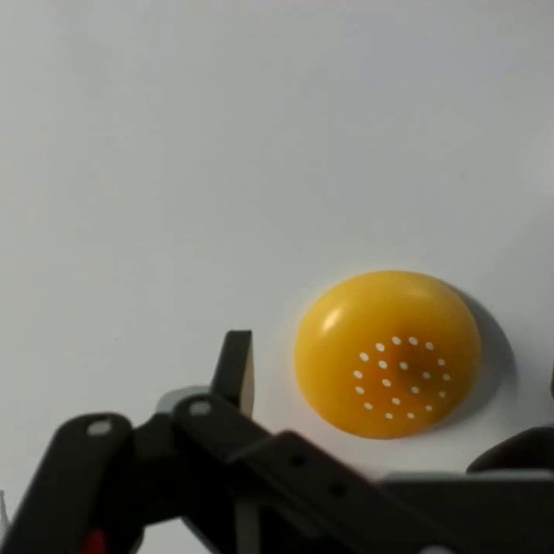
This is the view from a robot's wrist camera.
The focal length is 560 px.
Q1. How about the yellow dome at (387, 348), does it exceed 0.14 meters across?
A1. No

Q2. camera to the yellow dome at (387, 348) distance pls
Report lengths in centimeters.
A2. About 20.1 centimeters

